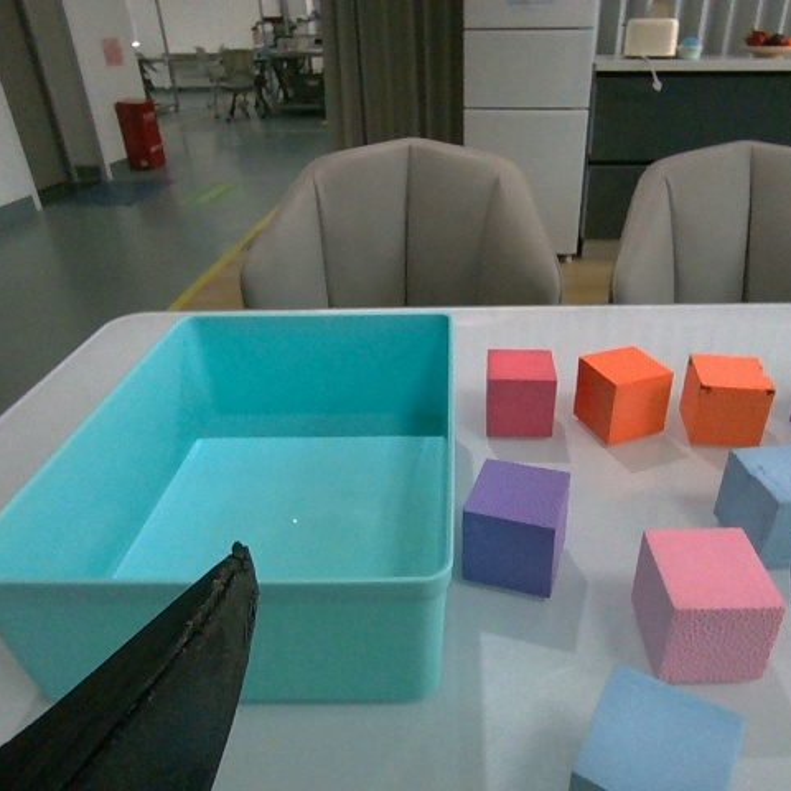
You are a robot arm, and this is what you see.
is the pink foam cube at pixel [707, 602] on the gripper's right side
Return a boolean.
true

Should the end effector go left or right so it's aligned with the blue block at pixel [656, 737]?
right

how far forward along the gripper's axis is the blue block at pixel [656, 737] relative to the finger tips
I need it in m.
around 0.092 m

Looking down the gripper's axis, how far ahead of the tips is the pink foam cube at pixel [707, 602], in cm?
around 16.4 cm

